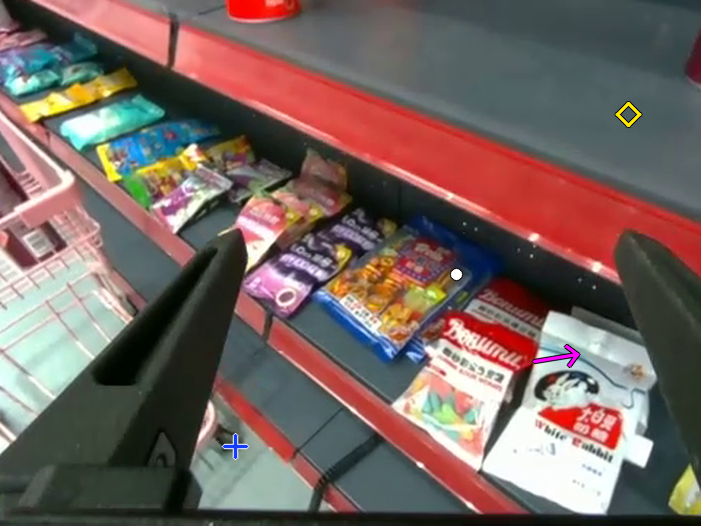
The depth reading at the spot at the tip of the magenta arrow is 22.3 inches.
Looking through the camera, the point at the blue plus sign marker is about 44.5 inches away.
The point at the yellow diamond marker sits 10.7 inches from the camera.
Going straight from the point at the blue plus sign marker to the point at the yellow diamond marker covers 42.7 inches.
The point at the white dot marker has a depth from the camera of 27.9 inches.
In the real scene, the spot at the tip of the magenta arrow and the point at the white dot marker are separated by 8.2 inches, point to point.
